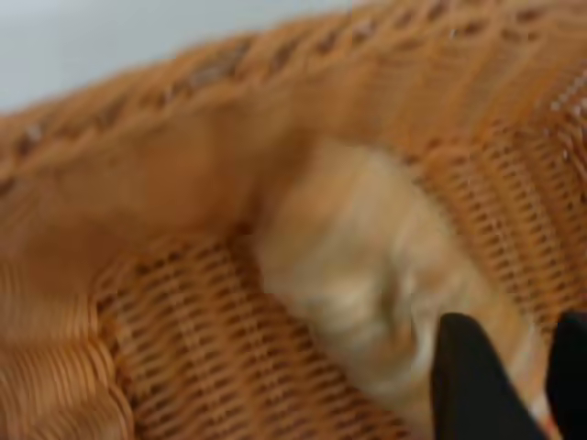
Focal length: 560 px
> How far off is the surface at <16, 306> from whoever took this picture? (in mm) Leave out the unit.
173
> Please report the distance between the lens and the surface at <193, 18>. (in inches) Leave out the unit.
8.4
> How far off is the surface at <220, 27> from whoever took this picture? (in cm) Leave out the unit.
21.5
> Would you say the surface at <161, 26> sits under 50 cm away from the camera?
Yes
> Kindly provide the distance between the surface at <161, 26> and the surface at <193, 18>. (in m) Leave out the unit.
0.012
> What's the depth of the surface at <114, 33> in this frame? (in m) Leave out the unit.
0.203
